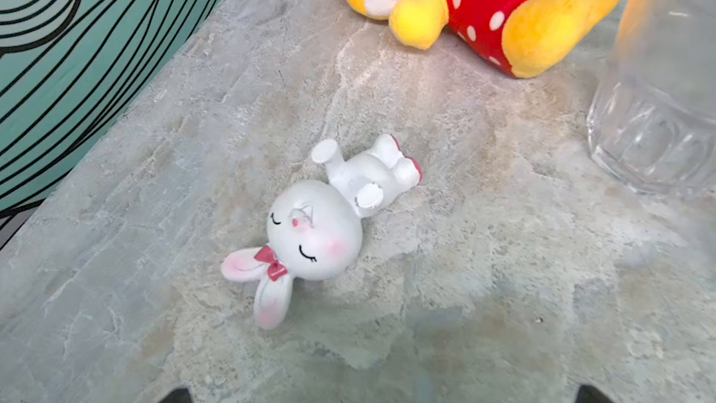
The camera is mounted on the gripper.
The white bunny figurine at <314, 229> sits 6 inches from the camera.
